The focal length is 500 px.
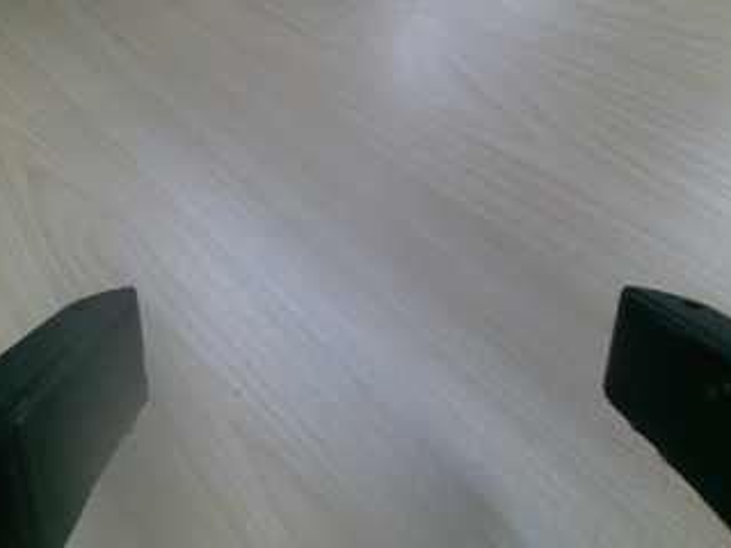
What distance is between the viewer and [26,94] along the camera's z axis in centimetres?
23.2

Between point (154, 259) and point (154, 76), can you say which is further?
point (154, 76)

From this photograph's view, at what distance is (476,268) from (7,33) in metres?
0.285

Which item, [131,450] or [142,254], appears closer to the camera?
[131,450]

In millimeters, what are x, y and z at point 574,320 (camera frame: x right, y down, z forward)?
(72, 16, 177)

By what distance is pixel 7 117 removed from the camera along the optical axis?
22.2 cm

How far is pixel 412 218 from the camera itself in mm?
198

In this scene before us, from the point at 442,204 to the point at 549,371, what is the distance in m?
0.076

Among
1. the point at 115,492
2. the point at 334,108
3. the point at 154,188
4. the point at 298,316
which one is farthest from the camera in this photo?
the point at 334,108

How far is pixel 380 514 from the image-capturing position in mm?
139

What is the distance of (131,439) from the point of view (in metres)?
0.145

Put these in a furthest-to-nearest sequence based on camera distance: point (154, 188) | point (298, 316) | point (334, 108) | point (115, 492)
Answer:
1. point (334, 108)
2. point (154, 188)
3. point (298, 316)
4. point (115, 492)

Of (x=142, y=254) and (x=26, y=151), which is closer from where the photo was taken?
(x=142, y=254)

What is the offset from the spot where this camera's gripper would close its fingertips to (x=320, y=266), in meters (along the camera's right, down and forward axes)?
(-0.017, -0.009, 0.071)

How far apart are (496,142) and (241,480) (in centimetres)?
17.2

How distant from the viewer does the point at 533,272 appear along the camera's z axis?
18.7cm

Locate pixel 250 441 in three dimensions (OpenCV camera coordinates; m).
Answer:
(-0.035, 0.051, 0.147)

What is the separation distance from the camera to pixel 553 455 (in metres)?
0.151

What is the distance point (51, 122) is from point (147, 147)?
2.07 inches

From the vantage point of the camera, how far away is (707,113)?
239 mm

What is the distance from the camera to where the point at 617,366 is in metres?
0.095

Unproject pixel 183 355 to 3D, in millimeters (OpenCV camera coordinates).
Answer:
(-60, 27, 161)

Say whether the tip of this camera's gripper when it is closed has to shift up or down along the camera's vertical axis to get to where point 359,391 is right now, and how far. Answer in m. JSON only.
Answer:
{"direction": "down", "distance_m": 0.031}

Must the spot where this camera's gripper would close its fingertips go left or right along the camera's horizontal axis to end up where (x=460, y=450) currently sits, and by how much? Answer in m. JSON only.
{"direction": "right", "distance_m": 0.028}

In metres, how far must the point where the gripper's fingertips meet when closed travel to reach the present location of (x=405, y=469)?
0.062

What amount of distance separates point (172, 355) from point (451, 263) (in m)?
0.104
